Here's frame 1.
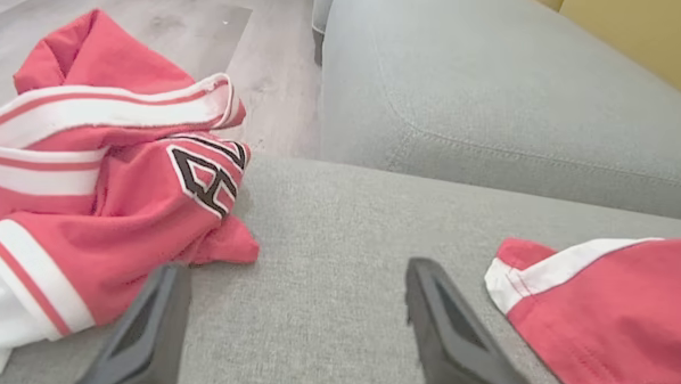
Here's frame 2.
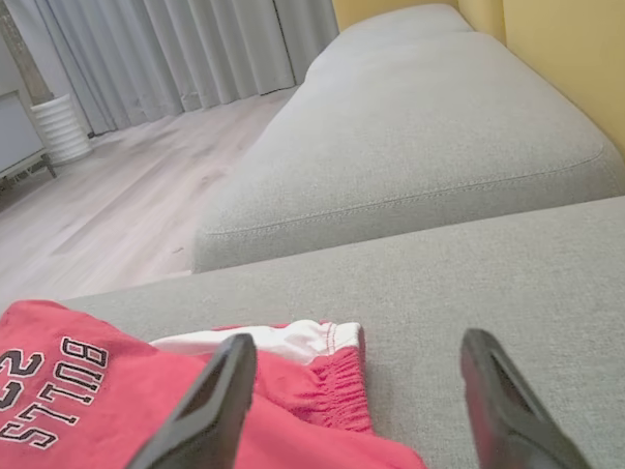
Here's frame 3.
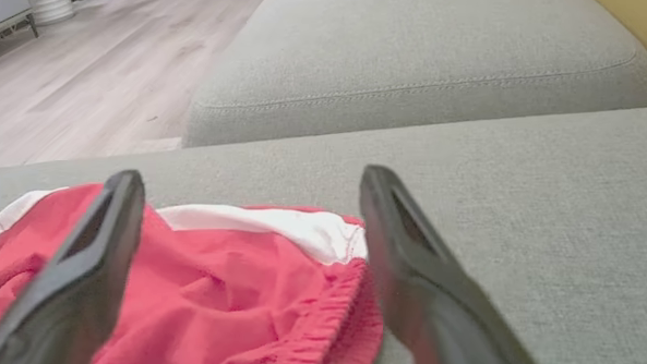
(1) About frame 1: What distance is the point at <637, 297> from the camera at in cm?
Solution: 25.8 centimetres or so.
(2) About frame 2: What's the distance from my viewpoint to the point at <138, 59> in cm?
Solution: The depth is 395.9 centimetres.
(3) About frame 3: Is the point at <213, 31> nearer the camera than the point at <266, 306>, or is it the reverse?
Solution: the point at <266, 306>
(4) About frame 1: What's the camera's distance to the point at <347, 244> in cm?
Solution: 31.9 centimetres from the camera.
